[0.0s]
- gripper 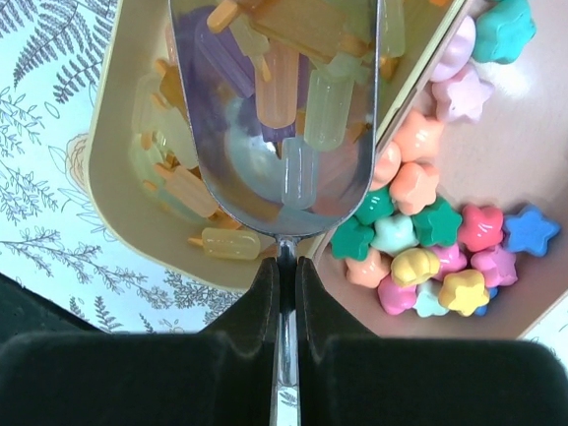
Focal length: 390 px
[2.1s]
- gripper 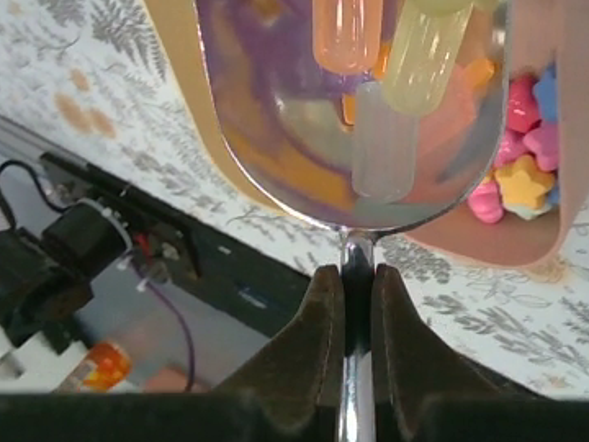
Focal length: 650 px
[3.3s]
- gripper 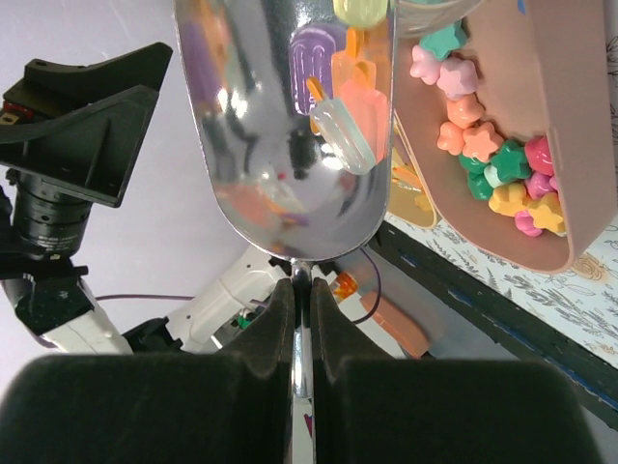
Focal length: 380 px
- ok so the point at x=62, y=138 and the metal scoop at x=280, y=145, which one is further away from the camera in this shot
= point at x=62, y=138
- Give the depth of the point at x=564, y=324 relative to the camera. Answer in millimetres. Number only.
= 324
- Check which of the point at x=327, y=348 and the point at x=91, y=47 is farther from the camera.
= point at x=91, y=47
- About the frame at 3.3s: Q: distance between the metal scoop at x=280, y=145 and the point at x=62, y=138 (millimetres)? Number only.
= 198
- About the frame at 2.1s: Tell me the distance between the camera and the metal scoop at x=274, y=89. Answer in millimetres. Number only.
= 126
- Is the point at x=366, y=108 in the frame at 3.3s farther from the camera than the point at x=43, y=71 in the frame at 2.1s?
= No
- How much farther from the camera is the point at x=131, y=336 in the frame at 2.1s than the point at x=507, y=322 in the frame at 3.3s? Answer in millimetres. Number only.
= 480
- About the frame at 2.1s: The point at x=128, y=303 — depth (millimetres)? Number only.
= 816
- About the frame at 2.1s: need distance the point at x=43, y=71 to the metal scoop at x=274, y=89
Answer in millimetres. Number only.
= 458
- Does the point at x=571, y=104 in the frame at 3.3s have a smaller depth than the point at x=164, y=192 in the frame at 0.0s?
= Yes
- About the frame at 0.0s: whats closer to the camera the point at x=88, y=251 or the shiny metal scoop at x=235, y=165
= shiny metal scoop at x=235, y=165
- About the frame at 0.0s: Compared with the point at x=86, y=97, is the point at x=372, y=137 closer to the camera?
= Yes
